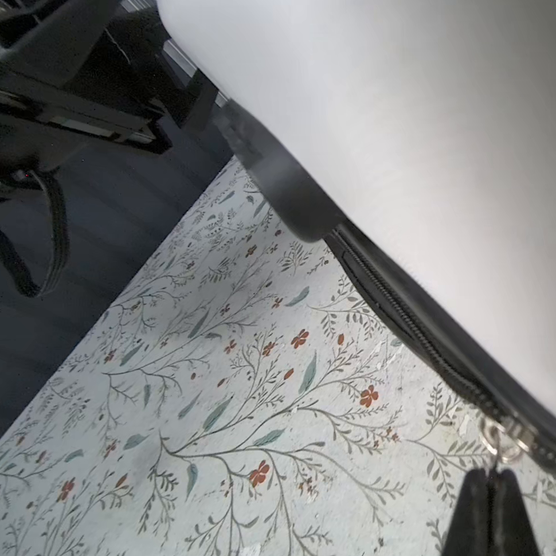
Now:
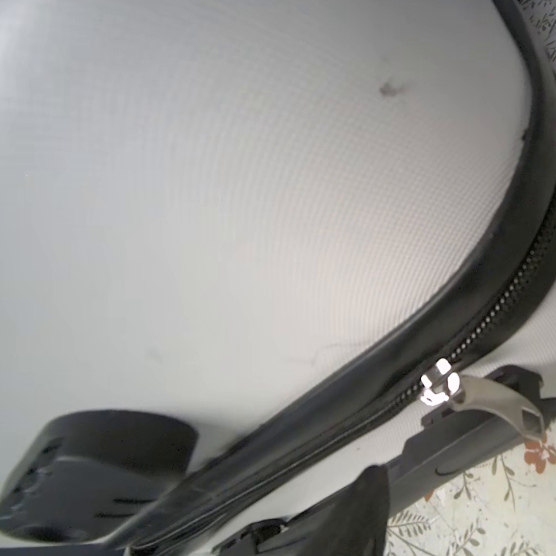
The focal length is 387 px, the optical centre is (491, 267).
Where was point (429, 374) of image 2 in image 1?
moved
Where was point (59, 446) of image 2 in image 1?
moved
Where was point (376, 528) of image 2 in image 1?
on the gripper
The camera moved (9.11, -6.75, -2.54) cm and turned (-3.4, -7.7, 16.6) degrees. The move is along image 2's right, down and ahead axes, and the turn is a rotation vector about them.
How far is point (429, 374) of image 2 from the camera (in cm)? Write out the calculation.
In image 1: it moved, so can't triangulate
Estimated depth ≈ 10.2 cm
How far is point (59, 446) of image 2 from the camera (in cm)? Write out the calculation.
In image 1: it moved, so can't triangulate
Estimated depth ≈ 9.3 cm
